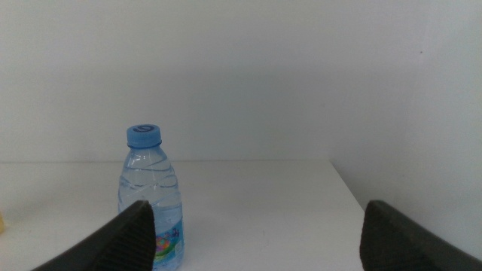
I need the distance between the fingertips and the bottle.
8.9 inches
